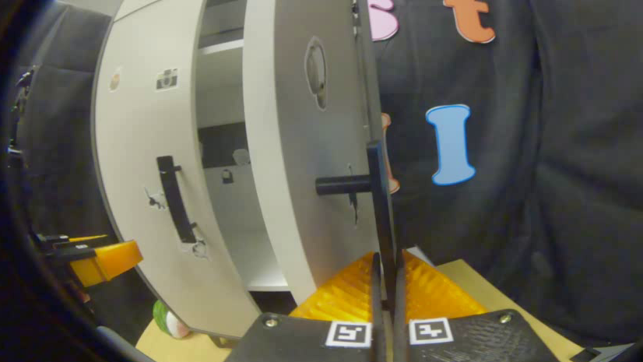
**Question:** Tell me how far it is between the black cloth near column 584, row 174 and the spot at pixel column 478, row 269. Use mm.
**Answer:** 632 mm

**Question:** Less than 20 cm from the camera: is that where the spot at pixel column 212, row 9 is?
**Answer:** No

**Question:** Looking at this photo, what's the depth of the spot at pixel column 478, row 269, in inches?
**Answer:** 33.7 in

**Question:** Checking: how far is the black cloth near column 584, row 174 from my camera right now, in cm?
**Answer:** 43.5 cm

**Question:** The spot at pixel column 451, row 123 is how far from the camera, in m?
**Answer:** 0.672 m

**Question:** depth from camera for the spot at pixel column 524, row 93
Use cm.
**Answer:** 55.2 cm

